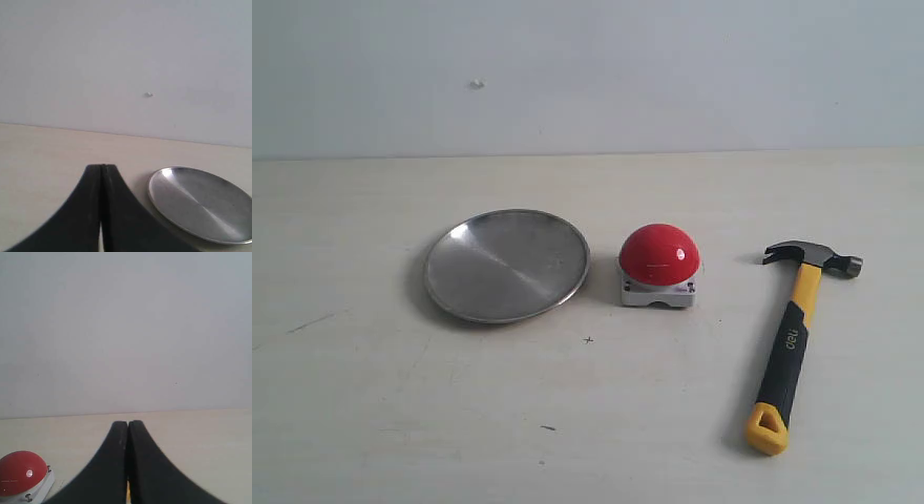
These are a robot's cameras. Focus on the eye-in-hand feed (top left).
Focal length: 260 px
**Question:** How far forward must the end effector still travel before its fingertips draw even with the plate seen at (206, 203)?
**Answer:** 11.2 inches

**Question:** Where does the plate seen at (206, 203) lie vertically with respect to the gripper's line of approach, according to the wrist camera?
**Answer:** down: 9.7 inches

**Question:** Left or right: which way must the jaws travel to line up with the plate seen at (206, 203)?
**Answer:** right

